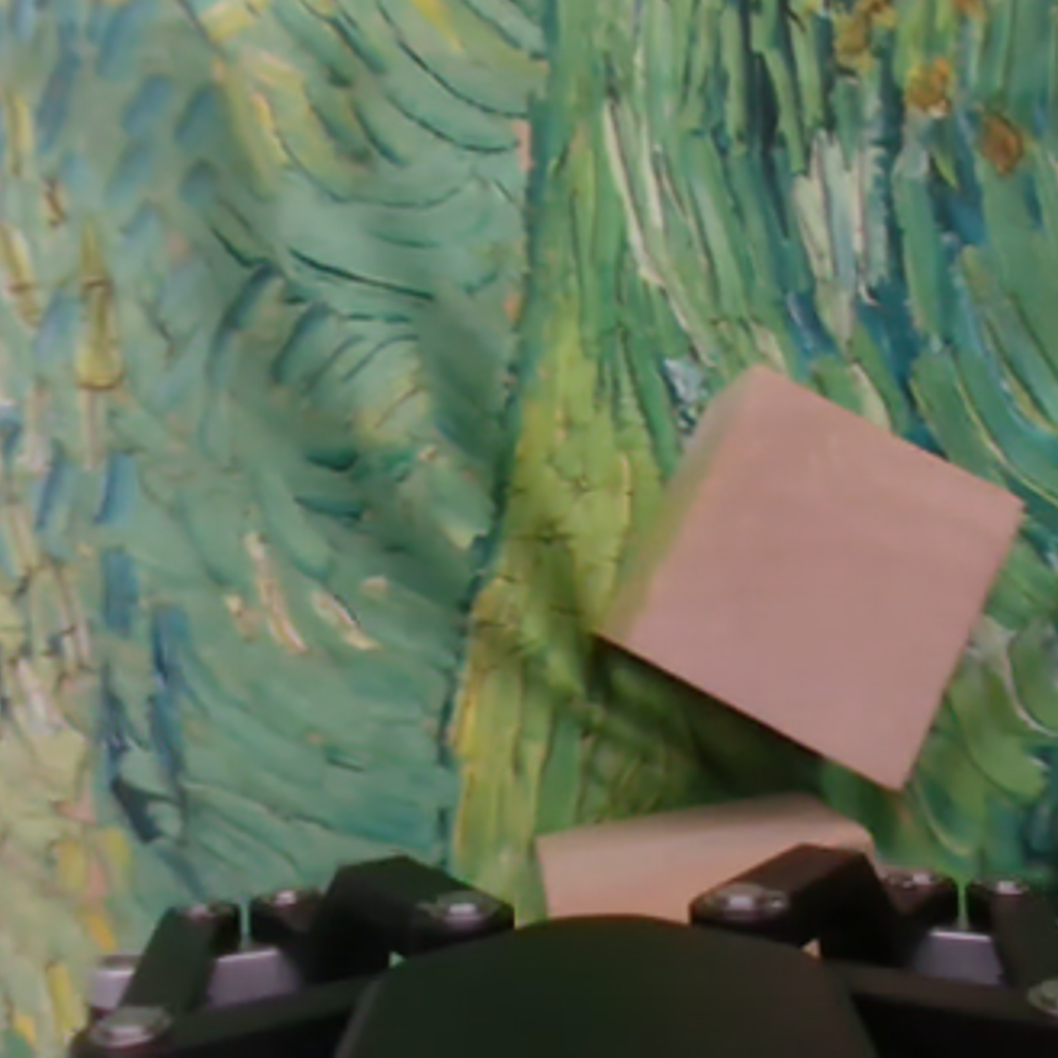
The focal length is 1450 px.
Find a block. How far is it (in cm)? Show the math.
Location: (821, 554)
Edges: (745, 711), (886, 436)
Apparent span = √((886 − 745)² + (711 − 436)²) = 309 px
Physical span ≈ 5.7 cm
Distance = focal length × physical span ÷ apparent span = 1450 × 5.7 ÷ 309 = 26.7 cm
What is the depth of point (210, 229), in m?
0.32
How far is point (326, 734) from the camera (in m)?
0.31
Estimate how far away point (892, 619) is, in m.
0.27
